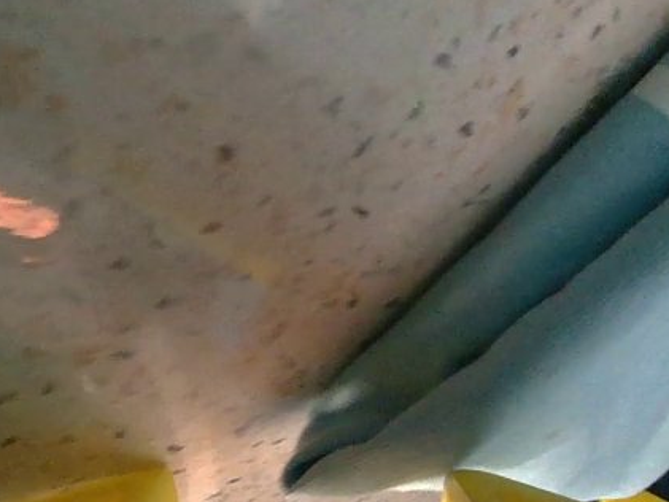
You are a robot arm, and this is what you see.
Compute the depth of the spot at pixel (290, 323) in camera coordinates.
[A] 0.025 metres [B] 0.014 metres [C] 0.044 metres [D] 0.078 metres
D
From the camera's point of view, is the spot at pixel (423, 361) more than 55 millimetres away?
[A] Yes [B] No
A
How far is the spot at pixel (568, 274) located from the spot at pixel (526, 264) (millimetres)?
7 millimetres
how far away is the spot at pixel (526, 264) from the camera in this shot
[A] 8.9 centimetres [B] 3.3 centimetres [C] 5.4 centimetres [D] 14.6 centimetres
A
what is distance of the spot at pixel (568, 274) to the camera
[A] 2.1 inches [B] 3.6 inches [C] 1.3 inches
B
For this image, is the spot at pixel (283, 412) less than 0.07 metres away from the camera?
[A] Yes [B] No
B
